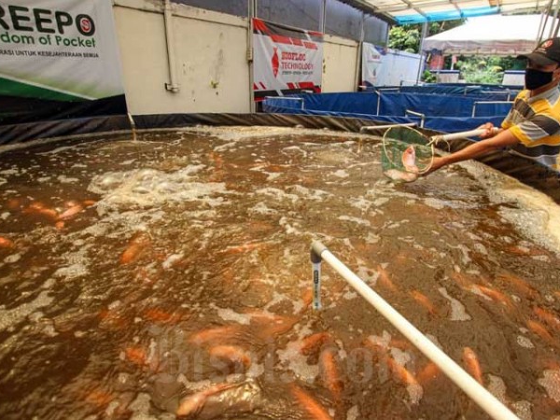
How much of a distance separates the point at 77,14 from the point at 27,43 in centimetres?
94

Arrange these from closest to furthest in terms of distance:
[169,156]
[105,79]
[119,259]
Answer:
[119,259] < [169,156] < [105,79]

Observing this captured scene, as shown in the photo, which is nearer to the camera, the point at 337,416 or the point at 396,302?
the point at 337,416

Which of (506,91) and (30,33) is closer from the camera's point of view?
(30,33)

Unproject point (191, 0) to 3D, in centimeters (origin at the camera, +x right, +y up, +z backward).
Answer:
(-189, 448, -702)

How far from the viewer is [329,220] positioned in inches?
123

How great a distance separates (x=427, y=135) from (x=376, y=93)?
3504 millimetres

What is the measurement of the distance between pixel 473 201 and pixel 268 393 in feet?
10.2

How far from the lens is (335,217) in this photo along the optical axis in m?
3.21

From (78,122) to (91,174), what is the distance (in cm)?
229

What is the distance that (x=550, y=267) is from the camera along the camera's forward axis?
7.93 ft

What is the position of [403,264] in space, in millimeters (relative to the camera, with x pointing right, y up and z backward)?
(925, -409, -2464)

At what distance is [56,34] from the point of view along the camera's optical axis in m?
5.28

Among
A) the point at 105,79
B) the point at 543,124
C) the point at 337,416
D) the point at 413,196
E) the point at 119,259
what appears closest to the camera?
the point at 337,416

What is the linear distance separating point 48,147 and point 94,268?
4.00m

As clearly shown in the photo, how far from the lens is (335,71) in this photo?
1187cm

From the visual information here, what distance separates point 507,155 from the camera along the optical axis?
4016 mm

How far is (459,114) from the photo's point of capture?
7572 mm

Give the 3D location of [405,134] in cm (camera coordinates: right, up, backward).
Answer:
(169, 101, -442)

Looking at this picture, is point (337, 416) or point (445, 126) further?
point (445, 126)

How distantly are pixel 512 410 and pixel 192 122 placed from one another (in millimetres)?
6771

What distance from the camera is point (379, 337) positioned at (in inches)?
70.8

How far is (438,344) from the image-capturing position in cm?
177
